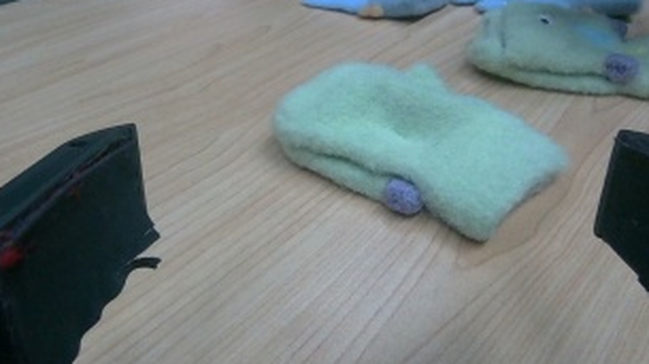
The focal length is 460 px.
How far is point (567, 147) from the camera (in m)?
0.21
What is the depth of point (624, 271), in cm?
15.3
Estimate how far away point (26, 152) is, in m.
0.23
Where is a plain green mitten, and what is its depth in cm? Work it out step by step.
Position in the image: (420, 145)
Edge pixels: (300, 86), (531, 195)
Size in the image = √((531 - 300)² + (195 - 86)²) = 255 px
True size ≈ 10.7 cm
Distance from the camera = focal length × true size / size in the image = 460 × 10.7 / 255 = 19.3 cm
